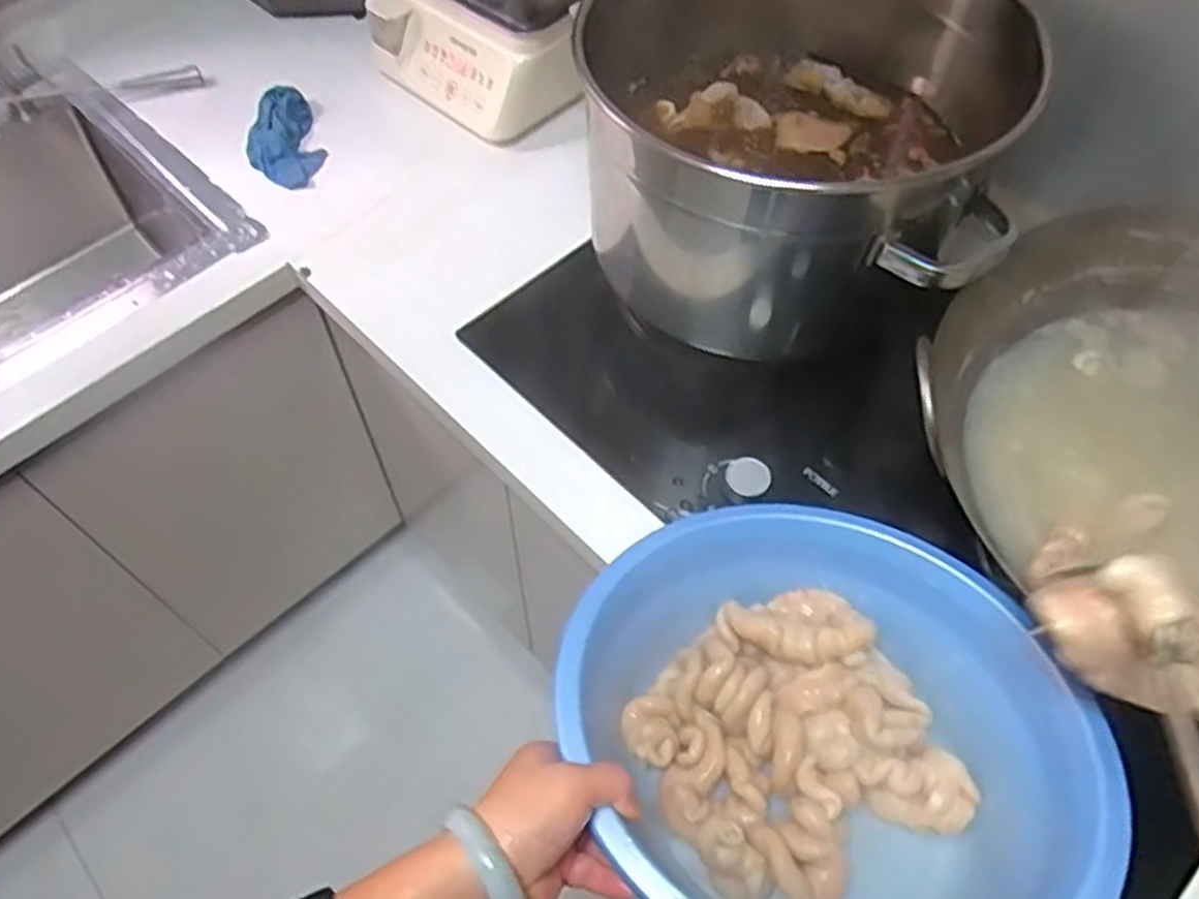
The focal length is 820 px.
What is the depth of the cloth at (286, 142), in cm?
106.3
